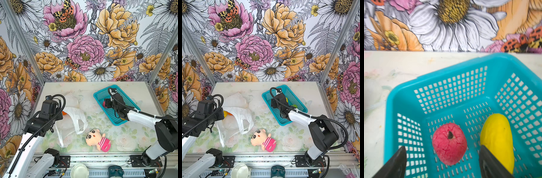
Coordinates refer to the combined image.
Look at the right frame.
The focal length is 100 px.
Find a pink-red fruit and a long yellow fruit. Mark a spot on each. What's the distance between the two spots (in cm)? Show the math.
Pink-red fruit: pixel (449, 143), depth ≈ 16.7 cm
Long yellow fruit: pixel (497, 138), depth ≈ 17.1 cm
Difference in the image plane ≈ 8.3 cm
Depth difference = 17.1 − 16.7 = 0.4 cm
Straight-line distance = √(difference in the image plane² + depth difference²) = √(8.3² + 0.4²) = 8.3 cm
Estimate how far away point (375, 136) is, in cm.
25.9
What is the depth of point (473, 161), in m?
0.202
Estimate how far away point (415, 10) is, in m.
0.342
